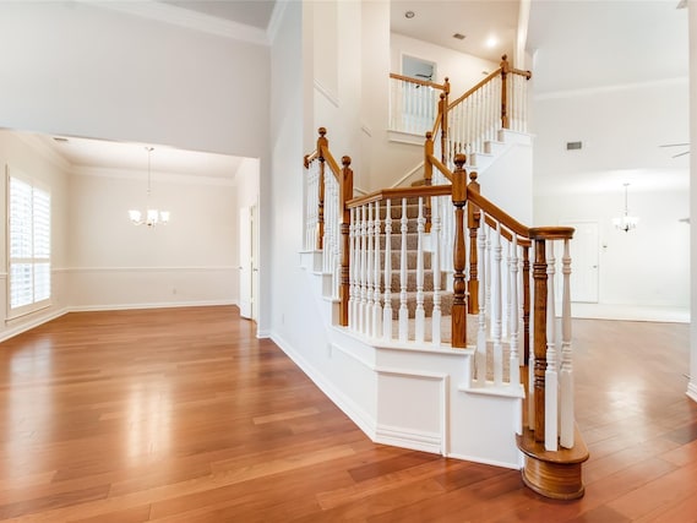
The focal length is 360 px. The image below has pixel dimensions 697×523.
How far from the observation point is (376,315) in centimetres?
222

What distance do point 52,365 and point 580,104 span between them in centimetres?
875

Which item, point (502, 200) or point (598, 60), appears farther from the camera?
point (598, 60)

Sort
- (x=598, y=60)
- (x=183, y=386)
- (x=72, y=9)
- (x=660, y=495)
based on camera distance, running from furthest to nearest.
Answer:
(x=598, y=60) → (x=72, y=9) → (x=183, y=386) → (x=660, y=495)

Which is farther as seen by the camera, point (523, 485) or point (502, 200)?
point (502, 200)

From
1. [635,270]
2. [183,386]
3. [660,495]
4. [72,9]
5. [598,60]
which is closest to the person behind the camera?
[660,495]

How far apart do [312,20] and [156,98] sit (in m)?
2.05

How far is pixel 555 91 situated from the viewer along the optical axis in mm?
6601

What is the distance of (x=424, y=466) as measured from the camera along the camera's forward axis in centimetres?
186

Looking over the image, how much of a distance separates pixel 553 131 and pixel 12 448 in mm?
8113

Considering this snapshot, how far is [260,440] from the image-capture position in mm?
2164

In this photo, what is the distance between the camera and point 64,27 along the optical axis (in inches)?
156

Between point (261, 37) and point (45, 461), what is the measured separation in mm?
4843

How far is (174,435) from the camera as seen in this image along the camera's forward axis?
2.24 metres

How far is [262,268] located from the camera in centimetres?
484

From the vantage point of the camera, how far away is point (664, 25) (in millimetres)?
4682

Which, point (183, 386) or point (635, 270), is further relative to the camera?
point (635, 270)

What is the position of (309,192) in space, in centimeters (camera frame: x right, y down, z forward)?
(-37, -66, 346)

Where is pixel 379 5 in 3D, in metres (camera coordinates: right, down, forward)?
(0.44, -3.62, 5.07)

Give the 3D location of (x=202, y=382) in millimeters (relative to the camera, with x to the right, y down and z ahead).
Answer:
(-1254, 1048, 3159)

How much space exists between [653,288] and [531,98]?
5.68 metres

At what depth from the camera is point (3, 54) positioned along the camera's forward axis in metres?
3.73

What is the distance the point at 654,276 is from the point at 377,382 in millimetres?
8659
